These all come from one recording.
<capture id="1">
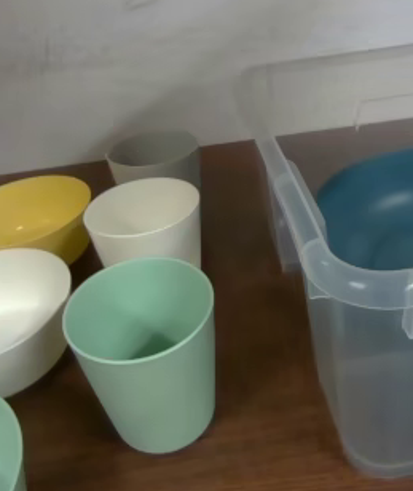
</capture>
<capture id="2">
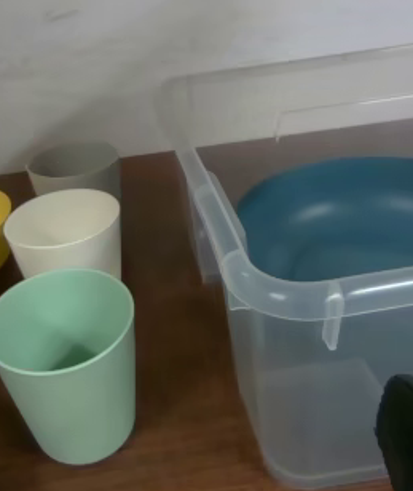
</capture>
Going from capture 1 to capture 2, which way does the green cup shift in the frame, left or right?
left
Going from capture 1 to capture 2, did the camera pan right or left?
right
